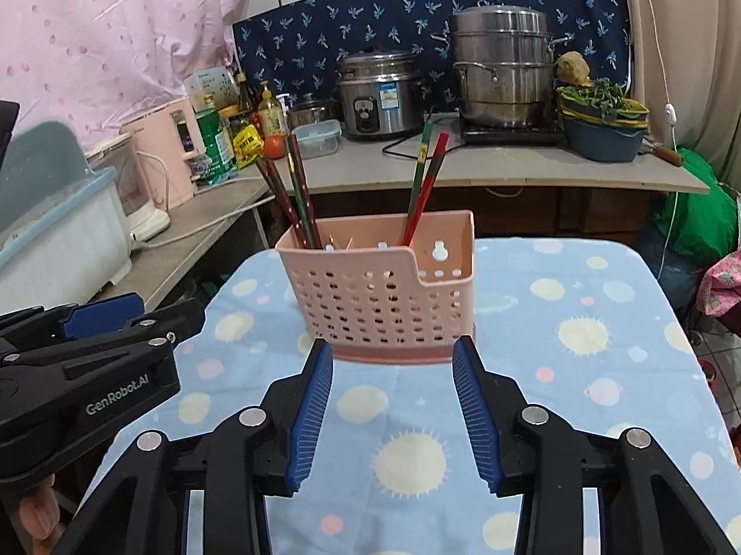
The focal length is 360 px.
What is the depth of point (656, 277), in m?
0.872
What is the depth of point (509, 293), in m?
0.447
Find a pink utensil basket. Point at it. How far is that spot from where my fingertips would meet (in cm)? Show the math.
Where the fingertips would meet: pixel (395, 359), depth: about 12.9 cm
Pink utensil basket: pixel (384, 297), depth: about 33.2 cm
Forward = object depth - fingertip depth = 33.2 - 12.9 = 20.3 cm
Right of the fingertips: about -0.9 cm
Down from the fingertips: about -0.3 cm
Distance = sqrt(forward^2 + right^2 + down^2) = sqrt(20.3^2 + (-0.9)^2 + (-0.3)^2) = 20.3 cm
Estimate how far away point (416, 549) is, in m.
0.210
